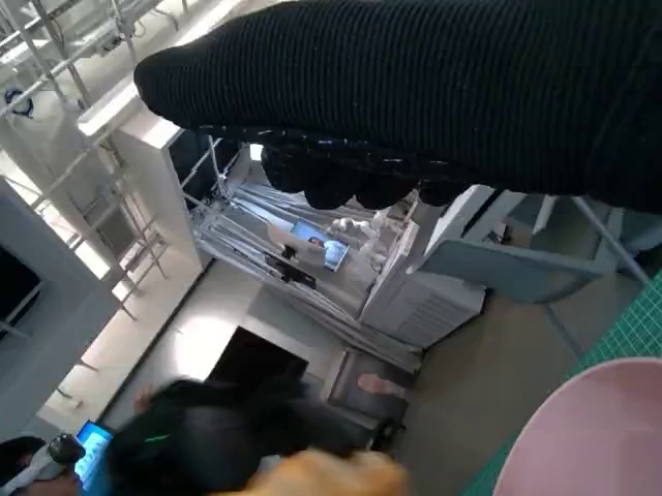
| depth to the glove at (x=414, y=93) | 68 mm. |
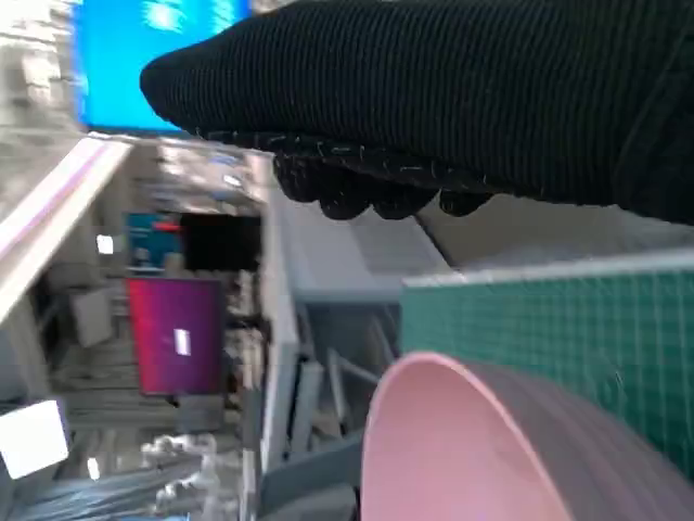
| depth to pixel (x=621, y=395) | 233 mm. |
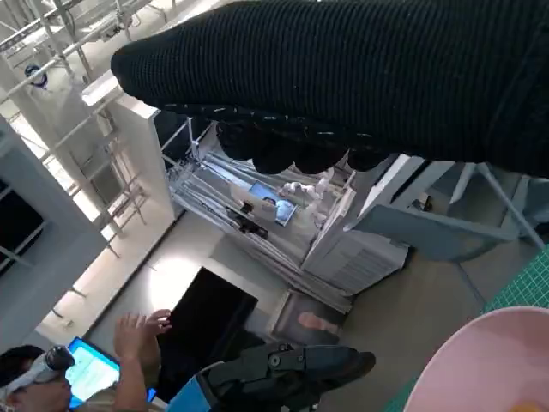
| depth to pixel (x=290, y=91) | 76 mm. |
